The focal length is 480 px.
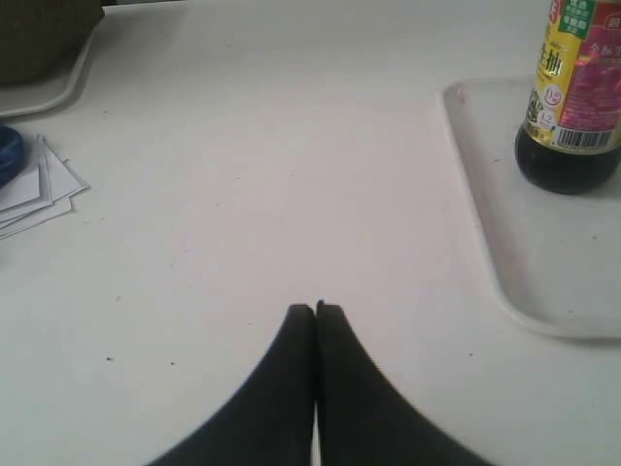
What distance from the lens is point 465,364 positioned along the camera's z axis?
9.52 inches

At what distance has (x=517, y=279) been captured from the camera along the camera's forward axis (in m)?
0.278

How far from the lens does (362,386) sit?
0.079m

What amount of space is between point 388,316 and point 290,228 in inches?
3.64

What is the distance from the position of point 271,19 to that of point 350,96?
215 millimetres

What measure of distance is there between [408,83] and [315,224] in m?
0.205

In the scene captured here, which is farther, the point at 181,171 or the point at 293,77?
the point at 293,77

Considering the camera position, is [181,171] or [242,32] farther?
[242,32]

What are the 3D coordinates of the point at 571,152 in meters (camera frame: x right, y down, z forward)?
(0.162, -0.036, 0.297)

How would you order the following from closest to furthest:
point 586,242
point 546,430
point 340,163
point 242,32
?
point 546,430
point 586,242
point 340,163
point 242,32

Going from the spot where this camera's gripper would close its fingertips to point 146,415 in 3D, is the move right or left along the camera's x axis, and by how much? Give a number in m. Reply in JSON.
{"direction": "left", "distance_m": 0.081}

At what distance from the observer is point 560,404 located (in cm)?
22.4

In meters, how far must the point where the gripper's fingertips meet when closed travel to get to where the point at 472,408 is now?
0.143

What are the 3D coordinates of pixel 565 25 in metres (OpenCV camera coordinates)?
(0.137, -0.099, 0.258)

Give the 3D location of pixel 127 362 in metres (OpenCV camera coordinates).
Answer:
(-0.097, 0.081, 0.257)

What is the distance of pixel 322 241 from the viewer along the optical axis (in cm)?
31.0

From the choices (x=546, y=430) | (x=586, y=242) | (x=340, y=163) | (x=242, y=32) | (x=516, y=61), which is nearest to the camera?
(x=546, y=430)

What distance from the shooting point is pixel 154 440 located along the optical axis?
0.227 m

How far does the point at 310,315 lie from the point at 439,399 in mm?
152

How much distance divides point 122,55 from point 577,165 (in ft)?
1.560

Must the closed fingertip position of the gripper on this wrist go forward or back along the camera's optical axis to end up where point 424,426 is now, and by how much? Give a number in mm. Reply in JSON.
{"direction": "back", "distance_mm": 51}

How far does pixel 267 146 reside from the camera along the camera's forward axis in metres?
0.395

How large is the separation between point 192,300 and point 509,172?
9.31 inches

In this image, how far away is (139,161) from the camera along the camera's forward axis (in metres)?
0.390

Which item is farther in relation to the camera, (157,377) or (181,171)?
(181,171)

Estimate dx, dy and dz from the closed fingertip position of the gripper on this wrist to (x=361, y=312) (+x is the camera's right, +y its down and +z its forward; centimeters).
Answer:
(2.8, 2.5, 14.9)

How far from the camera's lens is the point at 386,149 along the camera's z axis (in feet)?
1.245
